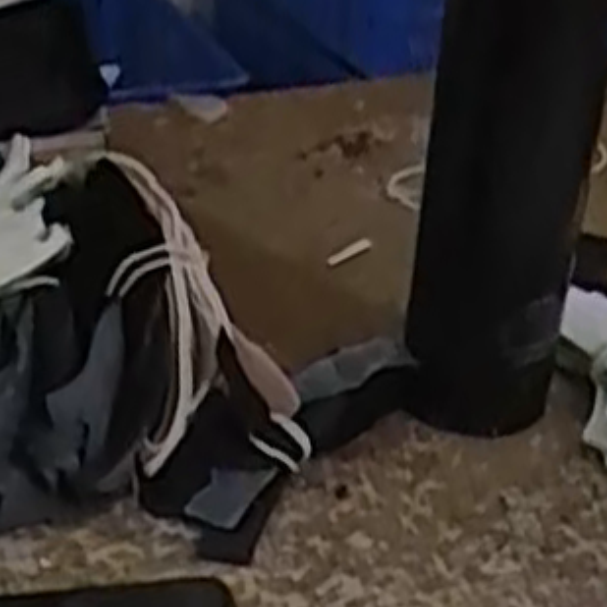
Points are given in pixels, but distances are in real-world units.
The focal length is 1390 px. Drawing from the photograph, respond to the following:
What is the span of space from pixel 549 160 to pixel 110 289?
6.87 inches

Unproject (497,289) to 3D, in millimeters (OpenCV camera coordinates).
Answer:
(78, -5, 567)

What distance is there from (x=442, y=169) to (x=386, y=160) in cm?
33.0

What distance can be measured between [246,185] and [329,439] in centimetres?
29.9

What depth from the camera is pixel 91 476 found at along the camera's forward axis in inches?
20.03

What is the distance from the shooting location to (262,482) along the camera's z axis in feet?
1.748

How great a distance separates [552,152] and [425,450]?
0.130 m

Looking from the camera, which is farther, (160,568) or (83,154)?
(83,154)

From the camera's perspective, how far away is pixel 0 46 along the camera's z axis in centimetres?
60.7

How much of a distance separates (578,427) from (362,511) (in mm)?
118

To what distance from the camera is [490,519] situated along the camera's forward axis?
535 millimetres

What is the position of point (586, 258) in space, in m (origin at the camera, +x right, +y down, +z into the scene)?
(0.152, -0.024, 0.759)

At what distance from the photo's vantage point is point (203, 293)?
0.550m

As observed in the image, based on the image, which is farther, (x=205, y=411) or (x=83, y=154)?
(x=83, y=154)

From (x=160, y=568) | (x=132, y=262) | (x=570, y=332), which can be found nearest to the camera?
(x=160, y=568)

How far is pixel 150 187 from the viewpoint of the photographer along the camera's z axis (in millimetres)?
578

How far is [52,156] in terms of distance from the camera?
58.1 centimetres

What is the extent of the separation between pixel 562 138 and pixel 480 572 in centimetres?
16.7

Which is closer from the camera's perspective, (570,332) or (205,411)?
(205,411)

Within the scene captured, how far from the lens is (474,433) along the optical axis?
589mm

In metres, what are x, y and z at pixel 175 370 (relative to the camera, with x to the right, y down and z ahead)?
(-0.048, 0.025, 0.523)

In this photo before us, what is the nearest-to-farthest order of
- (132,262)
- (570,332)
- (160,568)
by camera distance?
1. (160,568)
2. (132,262)
3. (570,332)

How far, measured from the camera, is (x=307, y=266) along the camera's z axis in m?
0.729
